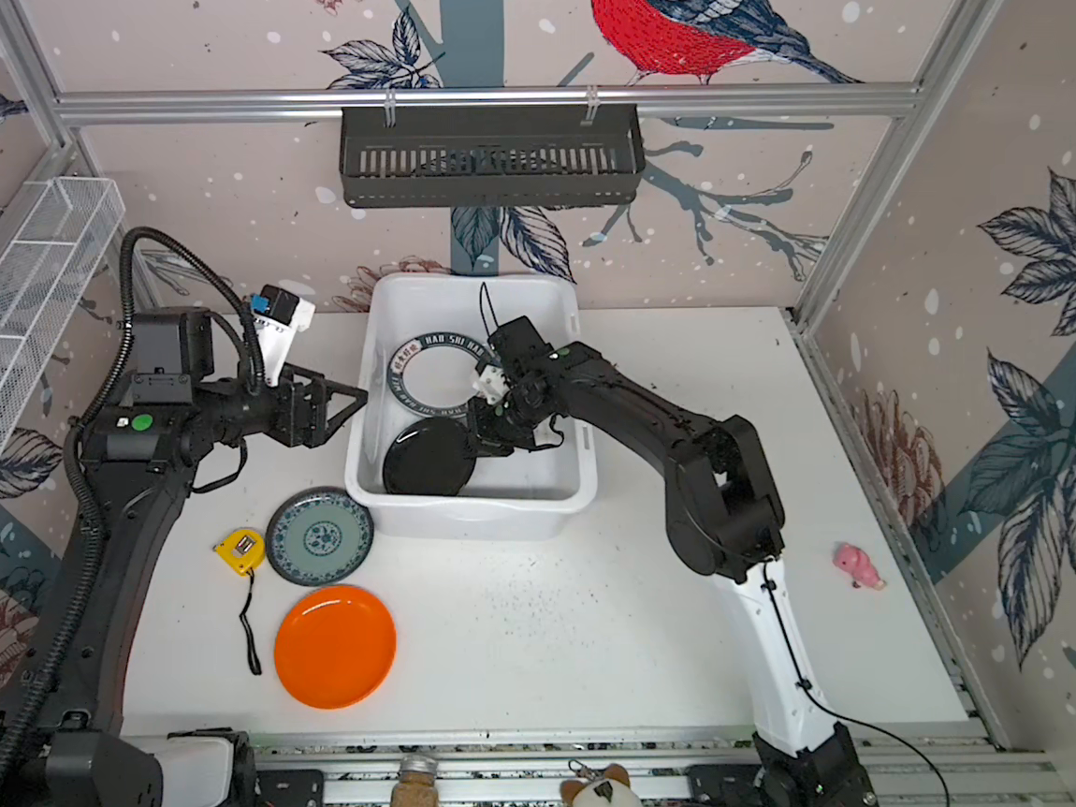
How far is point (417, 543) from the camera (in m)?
0.951
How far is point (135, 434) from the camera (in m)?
0.520
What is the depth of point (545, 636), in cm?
87.0
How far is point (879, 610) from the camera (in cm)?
89.1
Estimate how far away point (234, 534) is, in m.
0.952
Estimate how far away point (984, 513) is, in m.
0.850
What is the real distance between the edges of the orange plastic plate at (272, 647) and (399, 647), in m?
0.158
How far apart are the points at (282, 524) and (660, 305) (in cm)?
77.4
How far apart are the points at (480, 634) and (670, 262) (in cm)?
71.4
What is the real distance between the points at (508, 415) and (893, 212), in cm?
68.7
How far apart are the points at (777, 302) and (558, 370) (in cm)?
69.0
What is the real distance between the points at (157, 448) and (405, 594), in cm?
49.1
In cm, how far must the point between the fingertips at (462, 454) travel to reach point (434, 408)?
10.2
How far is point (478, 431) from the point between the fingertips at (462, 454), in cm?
11.3
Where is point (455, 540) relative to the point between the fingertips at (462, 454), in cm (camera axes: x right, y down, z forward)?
-1.2, 11.3, -5.5
